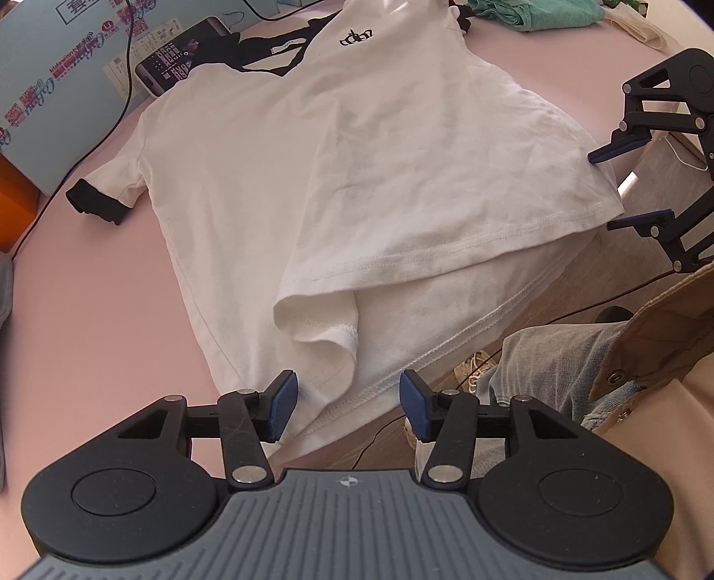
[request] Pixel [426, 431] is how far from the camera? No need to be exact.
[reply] Looks like 10 cm.
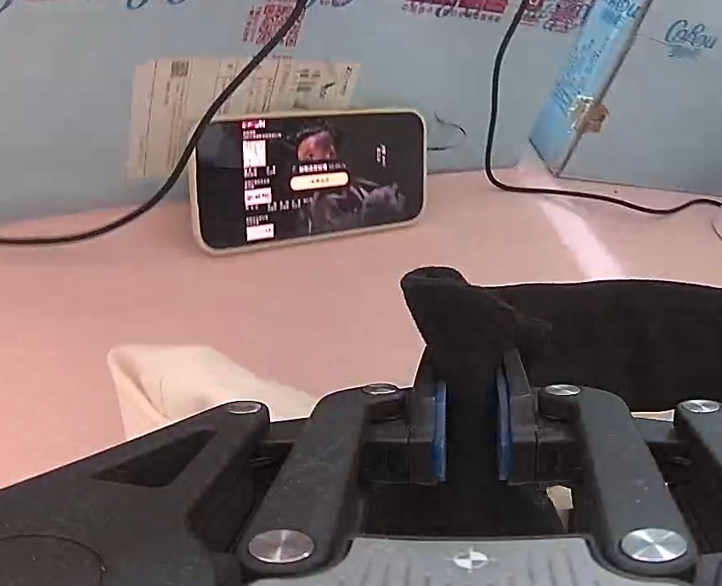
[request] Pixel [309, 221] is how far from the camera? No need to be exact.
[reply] Looks like 36 cm.
